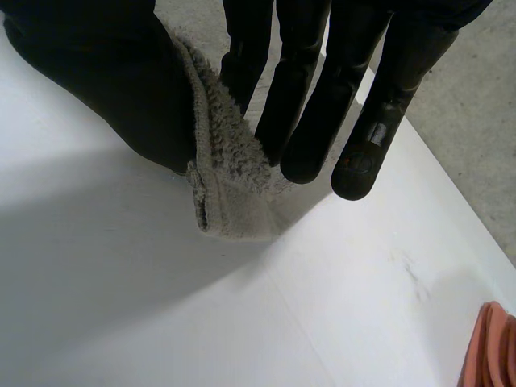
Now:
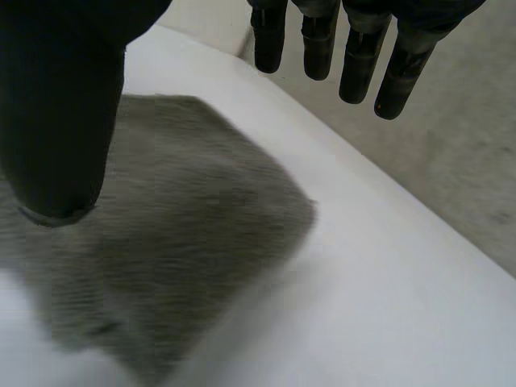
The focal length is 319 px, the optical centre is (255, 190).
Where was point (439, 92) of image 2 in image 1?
out of view
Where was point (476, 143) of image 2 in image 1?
out of view
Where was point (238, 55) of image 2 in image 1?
out of view
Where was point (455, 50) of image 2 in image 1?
out of view
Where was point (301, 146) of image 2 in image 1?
out of view
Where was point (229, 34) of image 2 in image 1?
out of view
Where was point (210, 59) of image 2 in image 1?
out of view
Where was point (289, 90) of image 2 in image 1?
out of view
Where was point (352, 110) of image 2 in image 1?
out of view
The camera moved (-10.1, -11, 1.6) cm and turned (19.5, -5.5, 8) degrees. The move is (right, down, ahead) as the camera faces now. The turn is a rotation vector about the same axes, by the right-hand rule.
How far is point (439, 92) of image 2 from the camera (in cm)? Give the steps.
Match in image 1: out of view, so can't triangulate
Depth by eye ≈ 62.7 cm
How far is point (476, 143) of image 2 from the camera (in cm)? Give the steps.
Match in image 1: out of view, so can't triangulate
Depth by eye ≈ 59.2 cm
